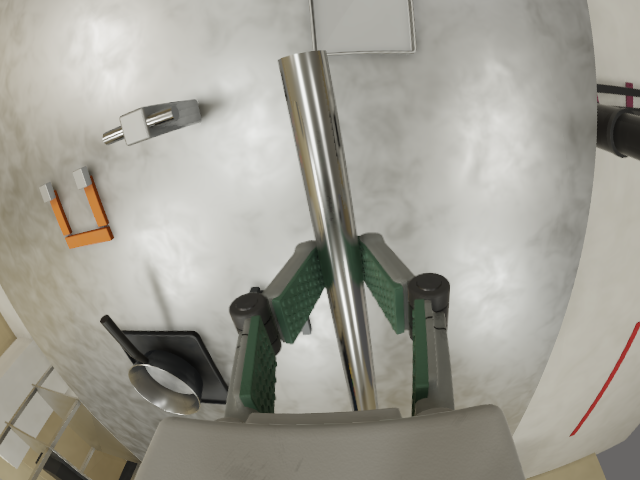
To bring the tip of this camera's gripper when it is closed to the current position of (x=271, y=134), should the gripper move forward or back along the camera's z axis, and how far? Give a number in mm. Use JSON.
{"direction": "forward", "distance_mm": 260}

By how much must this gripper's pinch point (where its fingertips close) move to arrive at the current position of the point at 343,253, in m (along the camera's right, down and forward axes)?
(0.000, -0.007, -0.014)

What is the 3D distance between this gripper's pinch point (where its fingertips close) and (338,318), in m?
0.028

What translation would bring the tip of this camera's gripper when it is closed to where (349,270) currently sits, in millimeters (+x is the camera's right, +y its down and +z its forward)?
(3, 1, -10)

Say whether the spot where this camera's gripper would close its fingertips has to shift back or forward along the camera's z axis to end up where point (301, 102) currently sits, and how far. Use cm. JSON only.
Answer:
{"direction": "back", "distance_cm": 4.4}

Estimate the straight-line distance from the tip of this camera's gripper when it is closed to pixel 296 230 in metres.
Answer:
0.327

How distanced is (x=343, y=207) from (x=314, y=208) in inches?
0.49

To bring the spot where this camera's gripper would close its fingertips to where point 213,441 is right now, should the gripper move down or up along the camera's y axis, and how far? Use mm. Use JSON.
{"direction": "down", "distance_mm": 28}

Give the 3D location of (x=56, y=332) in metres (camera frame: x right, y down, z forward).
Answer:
(-0.768, 0.269, 0.682)

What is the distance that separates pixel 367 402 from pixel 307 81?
194 millimetres

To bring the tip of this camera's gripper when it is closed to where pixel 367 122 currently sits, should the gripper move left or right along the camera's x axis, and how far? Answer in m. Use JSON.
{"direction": "right", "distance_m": 0.052}

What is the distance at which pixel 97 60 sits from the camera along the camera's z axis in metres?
0.368

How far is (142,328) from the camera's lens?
2.019 ft

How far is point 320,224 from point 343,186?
20 mm

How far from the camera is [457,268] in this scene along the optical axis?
1.609 feet

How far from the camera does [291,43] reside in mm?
359

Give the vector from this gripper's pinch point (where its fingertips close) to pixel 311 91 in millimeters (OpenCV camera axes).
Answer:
(-14, -69, -46)

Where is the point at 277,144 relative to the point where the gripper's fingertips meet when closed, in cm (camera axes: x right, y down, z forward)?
(-6.9, -14.4, 26.6)

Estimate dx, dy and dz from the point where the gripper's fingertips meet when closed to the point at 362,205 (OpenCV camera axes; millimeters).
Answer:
(50, -63, 297)

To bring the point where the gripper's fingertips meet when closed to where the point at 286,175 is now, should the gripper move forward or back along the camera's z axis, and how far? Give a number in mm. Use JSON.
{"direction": "forward", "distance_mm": 285}
